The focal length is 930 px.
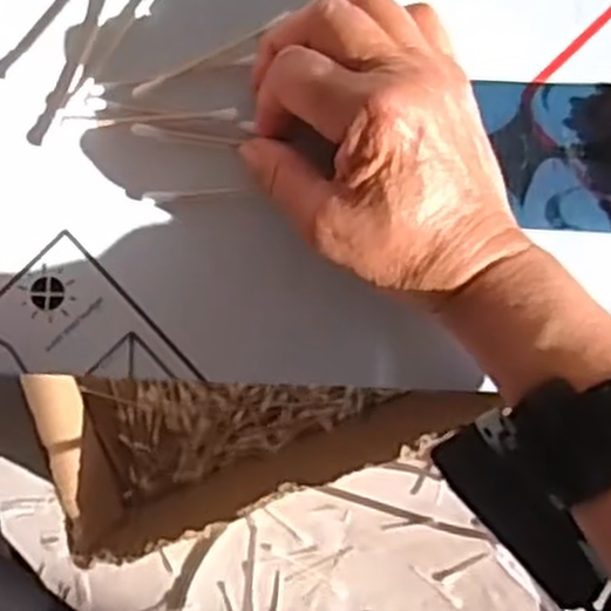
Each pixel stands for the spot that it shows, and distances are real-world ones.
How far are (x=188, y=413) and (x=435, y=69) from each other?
1.789ft

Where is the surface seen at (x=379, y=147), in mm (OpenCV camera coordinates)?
(25, -55, 321)

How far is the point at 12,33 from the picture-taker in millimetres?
368

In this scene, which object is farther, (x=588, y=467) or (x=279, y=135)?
(x=279, y=135)

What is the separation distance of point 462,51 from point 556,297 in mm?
111

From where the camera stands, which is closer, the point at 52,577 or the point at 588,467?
the point at 588,467

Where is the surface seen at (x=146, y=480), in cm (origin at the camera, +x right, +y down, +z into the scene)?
(-13.9, 14.8, 83.1)

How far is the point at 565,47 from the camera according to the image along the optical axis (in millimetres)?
378

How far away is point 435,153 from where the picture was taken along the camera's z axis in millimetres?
329

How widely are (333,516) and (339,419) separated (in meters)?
0.10

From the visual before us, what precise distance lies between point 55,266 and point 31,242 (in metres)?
0.01

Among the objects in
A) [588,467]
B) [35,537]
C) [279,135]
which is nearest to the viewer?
[588,467]

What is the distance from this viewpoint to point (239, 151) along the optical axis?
0.37 m

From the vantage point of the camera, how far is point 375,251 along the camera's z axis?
0.33m

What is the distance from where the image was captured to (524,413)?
0.33m

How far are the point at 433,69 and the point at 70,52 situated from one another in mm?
149

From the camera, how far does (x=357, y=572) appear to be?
0.87 metres

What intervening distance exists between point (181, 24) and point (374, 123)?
0.345 ft

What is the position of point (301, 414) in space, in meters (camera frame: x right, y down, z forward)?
(-0.004, 0.091, 0.824)

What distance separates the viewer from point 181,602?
85.9 centimetres

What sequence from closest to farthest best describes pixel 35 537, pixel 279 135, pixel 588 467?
pixel 588 467, pixel 279 135, pixel 35 537

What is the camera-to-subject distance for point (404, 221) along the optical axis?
1.080 ft
